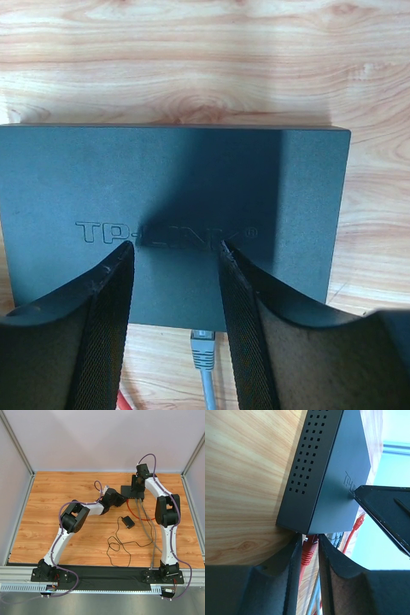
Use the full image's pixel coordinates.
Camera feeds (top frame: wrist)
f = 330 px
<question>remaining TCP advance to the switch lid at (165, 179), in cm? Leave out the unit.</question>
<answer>2.0</answer>
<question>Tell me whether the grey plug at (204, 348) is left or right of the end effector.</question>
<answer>right</answer>
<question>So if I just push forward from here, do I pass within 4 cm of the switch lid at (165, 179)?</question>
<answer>Yep</answer>
